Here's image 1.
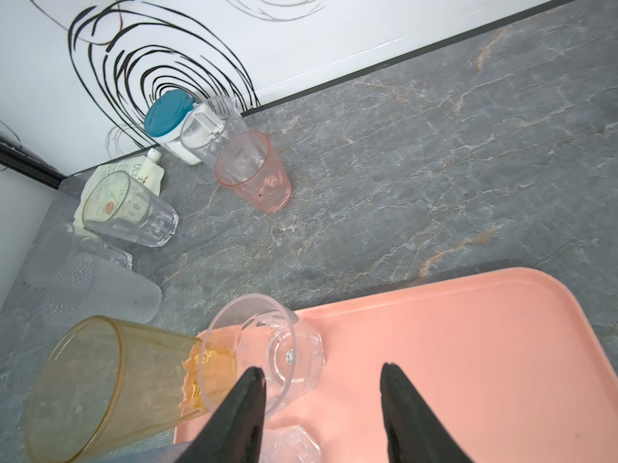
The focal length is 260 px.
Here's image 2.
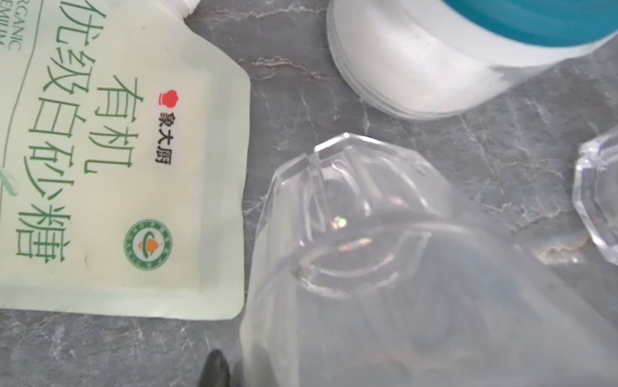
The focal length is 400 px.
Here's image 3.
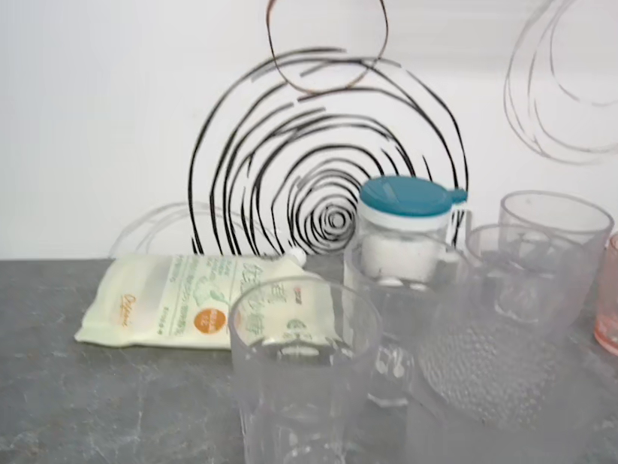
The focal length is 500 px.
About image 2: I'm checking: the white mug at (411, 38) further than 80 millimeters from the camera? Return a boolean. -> True
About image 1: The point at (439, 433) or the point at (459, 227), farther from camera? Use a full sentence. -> As for the point at (439, 433) and the point at (459, 227), the farther away is the point at (459, 227).
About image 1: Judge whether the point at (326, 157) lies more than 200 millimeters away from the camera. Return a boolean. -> True
